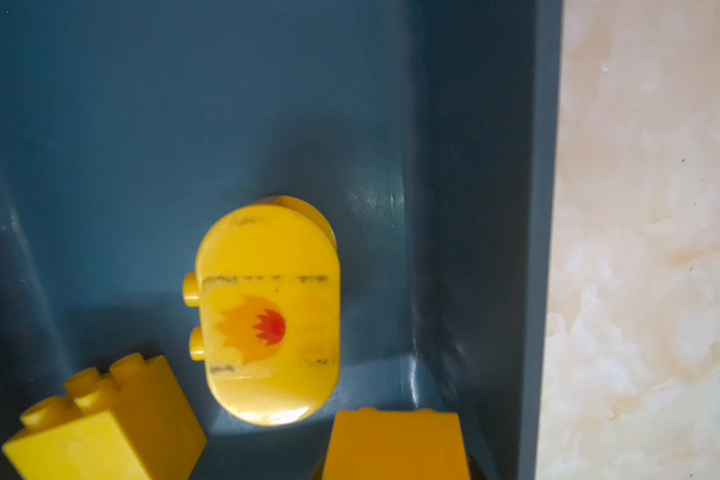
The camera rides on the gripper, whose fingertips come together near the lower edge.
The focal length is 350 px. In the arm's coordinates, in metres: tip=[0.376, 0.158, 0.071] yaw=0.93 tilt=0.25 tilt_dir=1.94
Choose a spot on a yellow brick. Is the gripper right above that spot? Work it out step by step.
Yellow brick: pixel (395, 452)
Going straight down, the gripper lands at: (390, 477)
Offset right in the picture ~ 0.000 m
Offset up in the picture ~ 0.015 m
Picture right, in the arm's axes = (cos(yaw), sin(yaw)) = (cos(0.93), sin(0.93)) = (0.598, 0.802)
Picture up, in the arm's axes = (-sin(yaw), cos(yaw)) = (-0.802, 0.598)
Move = offset right * picture right + offset up * picture up = 0.000 * (0.598, 0.802) + 0.015 * (-0.802, 0.598) = (-0.012, 0.009) m
Goal = tip + move = (0.376, 0.158) + (-0.012, 0.009) = (0.364, 0.167) m
Length of the move = sqrt((-0.012)**2 + 0.009**2) = 0.015 m
Lined up (within 0.02 m)? 0.015 < 0.02, so yes
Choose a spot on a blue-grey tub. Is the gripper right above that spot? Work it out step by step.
Blue-grey tub: pixel (539, 247)
Going straight down, the gripper lands at: (390, 477)
Offset right in the picture ~ 0.030 m
Offset up in the picture ~ 0.060 m
Picture right, in the arm's axes = (cos(yaw), sin(yaw)) = (cos(0.93), sin(0.93)) = (0.598, 0.802)
Picture up, in the arm's axes = (-sin(yaw), cos(yaw)) = (-0.802, 0.598)
Move = offset right * picture right + offset up * picture up = 0.030 * (0.598, 0.802) + 0.060 * (-0.802, 0.598) = (-0.030, 0.060) m
Goal = tip + move = (0.376, 0.158) + (-0.030, 0.060) = (0.346, 0.218) m
Length of the move = sqrt((-0.030)**2 + 0.060**2) = 0.067 m
Lined up (within 0.02 m)? 0.067 >= 0.02, so no
